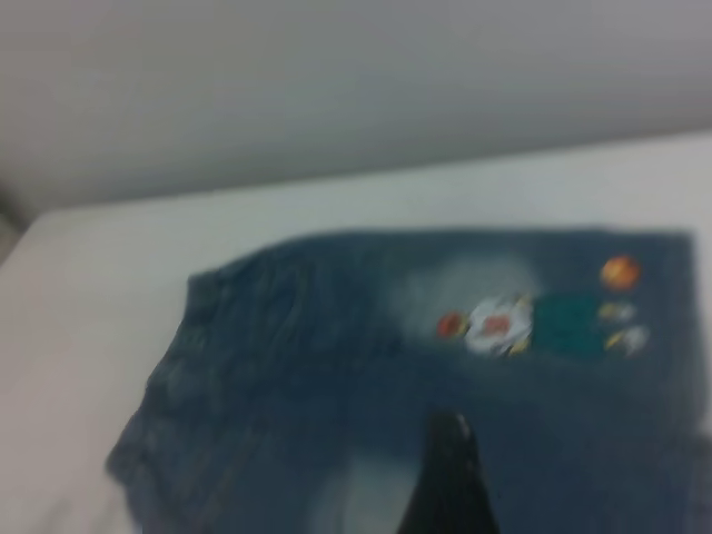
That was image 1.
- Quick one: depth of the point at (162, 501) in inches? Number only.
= 23.4
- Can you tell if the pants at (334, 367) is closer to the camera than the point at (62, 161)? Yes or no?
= Yes.
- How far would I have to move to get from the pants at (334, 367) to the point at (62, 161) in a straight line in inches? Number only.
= 24.8
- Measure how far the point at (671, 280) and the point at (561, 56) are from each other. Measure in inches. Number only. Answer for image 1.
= 10.6
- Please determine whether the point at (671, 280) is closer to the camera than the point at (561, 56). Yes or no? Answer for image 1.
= Yes.
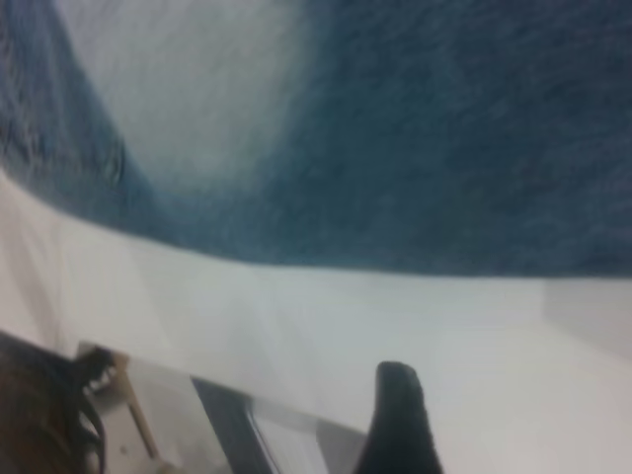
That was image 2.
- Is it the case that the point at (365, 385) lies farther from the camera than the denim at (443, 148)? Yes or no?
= Yes.
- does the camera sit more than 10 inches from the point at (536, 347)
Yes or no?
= No.
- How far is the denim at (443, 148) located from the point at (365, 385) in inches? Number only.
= 4.3
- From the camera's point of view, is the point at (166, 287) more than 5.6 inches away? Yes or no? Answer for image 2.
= Yes.
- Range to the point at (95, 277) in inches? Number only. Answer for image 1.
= 35.1
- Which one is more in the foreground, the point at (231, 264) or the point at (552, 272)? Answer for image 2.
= point at (552, 272)
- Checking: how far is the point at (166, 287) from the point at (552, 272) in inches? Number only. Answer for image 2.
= 9.0
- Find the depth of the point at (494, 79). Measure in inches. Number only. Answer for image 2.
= 5.6
